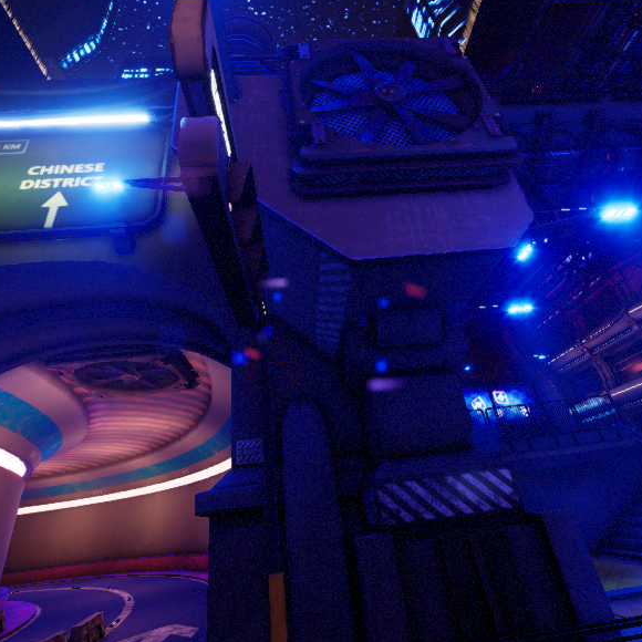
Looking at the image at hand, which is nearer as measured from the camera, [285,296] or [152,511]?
[285,296]

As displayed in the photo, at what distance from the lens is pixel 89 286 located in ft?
45.0

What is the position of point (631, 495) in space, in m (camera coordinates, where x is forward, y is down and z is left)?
(17.16, 8.55, -15.19)

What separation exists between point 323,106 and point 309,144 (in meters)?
1.19

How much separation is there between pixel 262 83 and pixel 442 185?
5480mm

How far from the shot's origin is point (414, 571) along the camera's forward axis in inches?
238

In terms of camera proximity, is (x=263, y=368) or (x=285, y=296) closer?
(x=263, y=368)

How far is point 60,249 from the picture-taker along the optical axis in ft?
41.5

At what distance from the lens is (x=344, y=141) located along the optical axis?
6.53 m

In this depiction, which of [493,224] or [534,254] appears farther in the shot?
[534,254]

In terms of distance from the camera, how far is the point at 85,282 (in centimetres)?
1352

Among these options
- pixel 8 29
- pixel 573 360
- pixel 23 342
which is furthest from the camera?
pixel 8 29

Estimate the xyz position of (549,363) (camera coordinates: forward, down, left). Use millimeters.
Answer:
(33785, 4107, -21864)

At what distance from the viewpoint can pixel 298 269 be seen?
26.7 feet

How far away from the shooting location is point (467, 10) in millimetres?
76200

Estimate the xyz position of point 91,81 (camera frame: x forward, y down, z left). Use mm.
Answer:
(38684, -25800, 24779)

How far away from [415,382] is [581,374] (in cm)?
3162

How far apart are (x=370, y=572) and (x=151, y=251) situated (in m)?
11.8

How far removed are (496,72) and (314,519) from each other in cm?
4753

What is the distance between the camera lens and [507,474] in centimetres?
729

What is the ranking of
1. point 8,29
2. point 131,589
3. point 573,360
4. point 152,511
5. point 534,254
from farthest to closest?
point 8,29, point 152,511, point 573,360, point 131,589, point 534,254

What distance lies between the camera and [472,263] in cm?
711

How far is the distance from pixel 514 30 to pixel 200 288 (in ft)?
245
